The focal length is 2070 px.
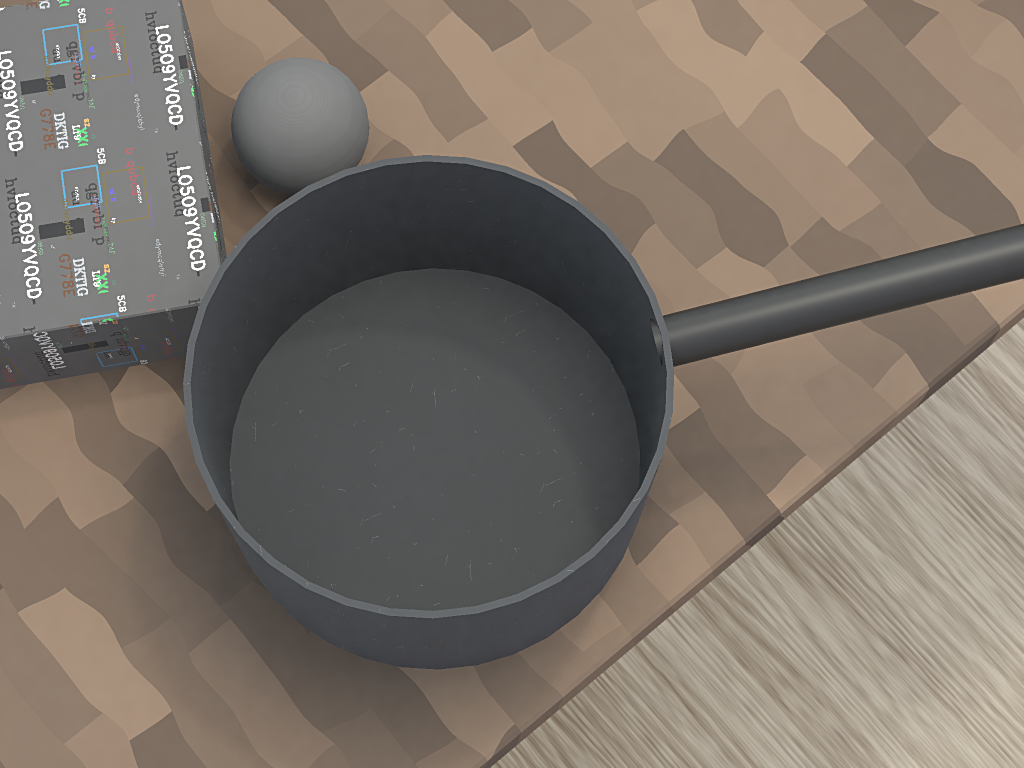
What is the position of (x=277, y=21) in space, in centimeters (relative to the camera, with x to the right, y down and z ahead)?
(-11.6, -18.0, 102.6)

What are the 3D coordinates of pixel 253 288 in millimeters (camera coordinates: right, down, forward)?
(-112, -41, 900)

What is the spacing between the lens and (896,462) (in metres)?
1.759

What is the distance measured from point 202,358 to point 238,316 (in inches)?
1.66

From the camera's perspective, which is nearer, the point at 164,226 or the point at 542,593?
the point at 542,593

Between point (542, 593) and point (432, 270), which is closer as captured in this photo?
point (542, 593)

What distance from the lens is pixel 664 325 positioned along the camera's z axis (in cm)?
85.3

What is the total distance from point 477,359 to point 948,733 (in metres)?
0.861

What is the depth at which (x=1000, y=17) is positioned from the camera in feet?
3.387

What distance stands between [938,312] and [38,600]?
1.434 feet

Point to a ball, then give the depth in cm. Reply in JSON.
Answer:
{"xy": [299, 124], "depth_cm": 94.0}

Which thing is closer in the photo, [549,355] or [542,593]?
[542,593]

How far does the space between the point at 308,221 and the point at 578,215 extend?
0.385ft

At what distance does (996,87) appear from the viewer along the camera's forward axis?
1.020 m

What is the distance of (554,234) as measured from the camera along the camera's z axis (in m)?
0.906

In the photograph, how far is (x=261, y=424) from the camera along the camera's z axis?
0.953m

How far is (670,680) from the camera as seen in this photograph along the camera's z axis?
1.695m

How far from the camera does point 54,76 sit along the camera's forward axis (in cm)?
94.7
